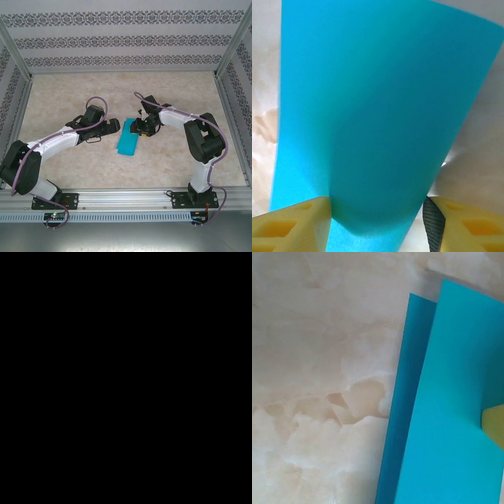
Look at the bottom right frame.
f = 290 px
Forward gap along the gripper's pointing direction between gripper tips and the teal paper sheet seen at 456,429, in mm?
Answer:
Approx. 85 mm.
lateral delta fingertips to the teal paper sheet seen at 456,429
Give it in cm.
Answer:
Something like 5.6 cm to the right.
